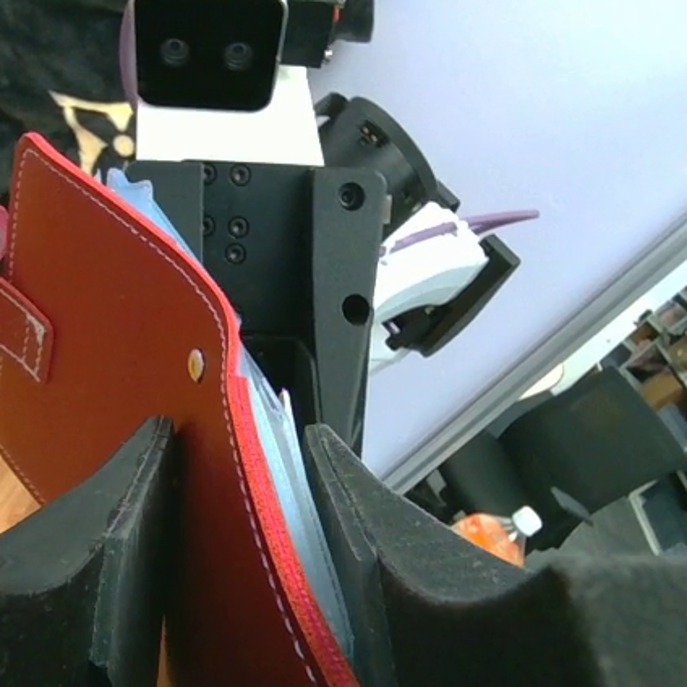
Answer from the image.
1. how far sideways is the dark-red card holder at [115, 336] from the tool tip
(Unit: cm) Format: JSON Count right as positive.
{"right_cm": -2.9}
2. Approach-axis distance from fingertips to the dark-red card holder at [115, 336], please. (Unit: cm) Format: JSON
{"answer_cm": 1.8}
